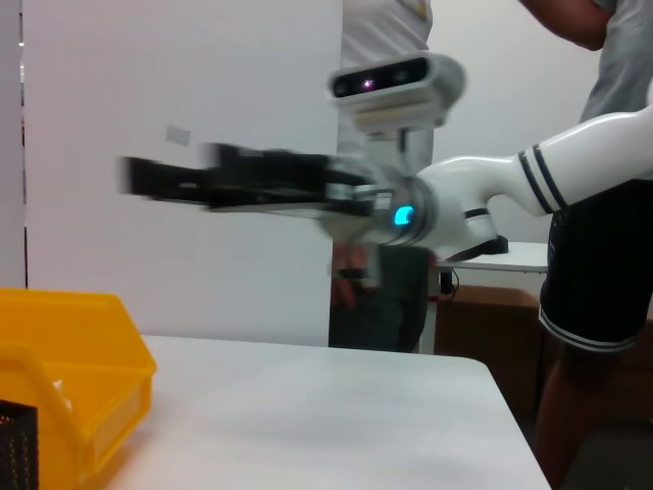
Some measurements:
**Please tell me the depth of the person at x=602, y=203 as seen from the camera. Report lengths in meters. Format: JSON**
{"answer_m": 1.037}

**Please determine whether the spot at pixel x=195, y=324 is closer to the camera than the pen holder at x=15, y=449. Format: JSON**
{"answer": false}

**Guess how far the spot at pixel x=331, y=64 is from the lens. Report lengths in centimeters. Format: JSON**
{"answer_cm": 77.2}

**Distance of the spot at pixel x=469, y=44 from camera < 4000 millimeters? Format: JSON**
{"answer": true}

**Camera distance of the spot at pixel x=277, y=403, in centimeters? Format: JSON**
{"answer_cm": 61.8}

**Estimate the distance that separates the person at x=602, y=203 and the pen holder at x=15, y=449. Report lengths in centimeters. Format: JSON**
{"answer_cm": 97.1}

